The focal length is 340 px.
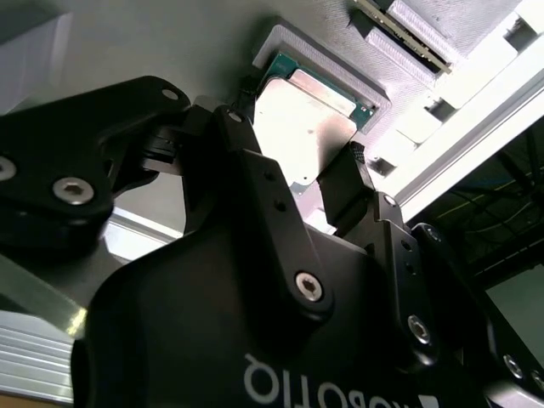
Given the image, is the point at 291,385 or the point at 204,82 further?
the point at 204,82

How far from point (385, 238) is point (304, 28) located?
87mm

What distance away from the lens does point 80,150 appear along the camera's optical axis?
71 millimetres

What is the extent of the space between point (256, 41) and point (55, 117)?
0.088 metres

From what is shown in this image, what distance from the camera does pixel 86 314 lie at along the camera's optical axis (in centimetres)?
5.8

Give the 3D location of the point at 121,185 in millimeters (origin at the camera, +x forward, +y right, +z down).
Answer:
(103, -46, -5)

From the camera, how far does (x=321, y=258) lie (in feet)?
0.290

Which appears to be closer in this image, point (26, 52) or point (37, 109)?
point (37, 109)

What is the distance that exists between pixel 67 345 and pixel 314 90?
1.145 feet

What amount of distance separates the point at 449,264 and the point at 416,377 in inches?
1.74

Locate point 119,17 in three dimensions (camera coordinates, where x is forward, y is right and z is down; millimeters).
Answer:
(129, -58, -72)

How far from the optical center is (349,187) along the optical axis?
0.144m

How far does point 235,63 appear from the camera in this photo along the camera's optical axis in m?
0.142

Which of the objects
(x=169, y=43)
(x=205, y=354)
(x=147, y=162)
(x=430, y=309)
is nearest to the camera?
(x=205, y=354)

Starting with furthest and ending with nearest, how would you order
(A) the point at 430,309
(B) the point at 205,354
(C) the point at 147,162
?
(C) the point at 147,162
(A) the point at 430,309
(B) the point at 205,354

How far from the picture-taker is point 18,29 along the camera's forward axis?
11.2 cm

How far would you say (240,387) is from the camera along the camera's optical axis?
0.184 ft

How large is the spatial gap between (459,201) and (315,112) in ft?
4.313

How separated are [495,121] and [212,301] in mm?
166

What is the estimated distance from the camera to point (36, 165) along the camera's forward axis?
6.3 cm

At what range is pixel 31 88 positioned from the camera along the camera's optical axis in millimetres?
132

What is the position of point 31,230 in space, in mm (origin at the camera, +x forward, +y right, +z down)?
(58, -42, 5)

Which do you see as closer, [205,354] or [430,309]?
[205,354]
